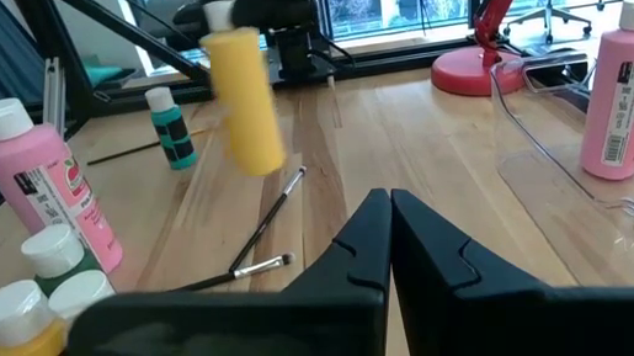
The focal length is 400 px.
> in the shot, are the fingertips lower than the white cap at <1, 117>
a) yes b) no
a
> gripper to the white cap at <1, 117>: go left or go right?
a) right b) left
b
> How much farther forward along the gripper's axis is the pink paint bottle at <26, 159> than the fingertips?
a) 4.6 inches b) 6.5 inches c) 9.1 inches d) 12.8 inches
b
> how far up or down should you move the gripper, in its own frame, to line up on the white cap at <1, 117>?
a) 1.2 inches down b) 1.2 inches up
a
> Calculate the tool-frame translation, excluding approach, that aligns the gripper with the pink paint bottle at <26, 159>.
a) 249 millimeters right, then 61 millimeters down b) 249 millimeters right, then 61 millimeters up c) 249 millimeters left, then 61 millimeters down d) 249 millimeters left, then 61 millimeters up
c
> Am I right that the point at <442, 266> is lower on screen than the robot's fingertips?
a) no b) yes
b
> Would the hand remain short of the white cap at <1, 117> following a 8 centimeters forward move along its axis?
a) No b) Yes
b
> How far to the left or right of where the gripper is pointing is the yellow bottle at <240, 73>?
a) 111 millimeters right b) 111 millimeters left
b
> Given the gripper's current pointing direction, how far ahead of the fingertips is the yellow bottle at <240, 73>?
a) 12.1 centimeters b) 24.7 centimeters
b
